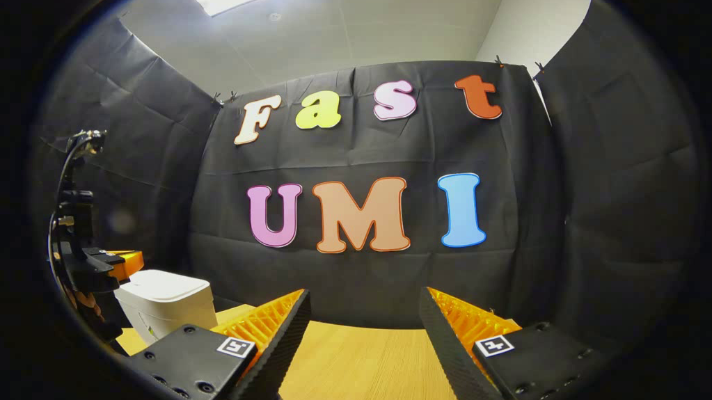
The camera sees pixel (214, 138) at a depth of 112.4 cm.
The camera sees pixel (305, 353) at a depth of 51.6 cm.
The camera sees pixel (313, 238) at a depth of 84.1 cm.
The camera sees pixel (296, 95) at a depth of 106.2 cm.
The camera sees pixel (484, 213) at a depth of 69.4 cm.
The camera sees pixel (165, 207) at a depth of 83.4 cm.
